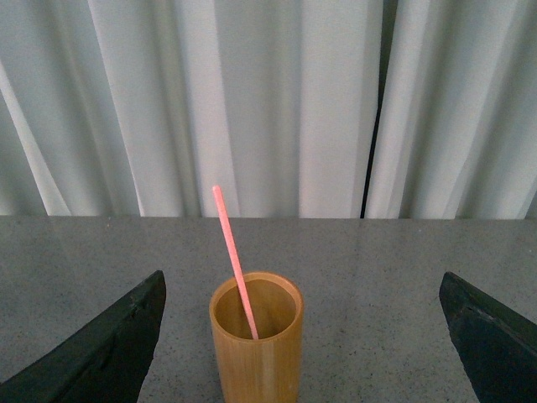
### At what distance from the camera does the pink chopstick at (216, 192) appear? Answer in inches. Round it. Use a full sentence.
Relative to the camera, the pink chopstick at (216, 192) sits at a depth of 12 inches.

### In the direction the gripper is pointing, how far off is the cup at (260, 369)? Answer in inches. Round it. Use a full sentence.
Depth-wise, along the approach, the cup at (260, 369) lies in front of the fingers by 4 inches.

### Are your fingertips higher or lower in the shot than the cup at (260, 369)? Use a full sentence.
The fingertips are higher in the shot.

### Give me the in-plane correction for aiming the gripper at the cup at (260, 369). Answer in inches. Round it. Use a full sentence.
The gripper is lined up with the cup at (260, 369) once it moves 1 inch to the left and 7 inches down.

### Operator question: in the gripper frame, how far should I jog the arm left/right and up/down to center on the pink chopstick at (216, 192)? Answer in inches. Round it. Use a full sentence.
It's 2 inches to the left and 3 inches down in the gripper's frame.

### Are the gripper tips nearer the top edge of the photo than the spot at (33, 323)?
Yes.

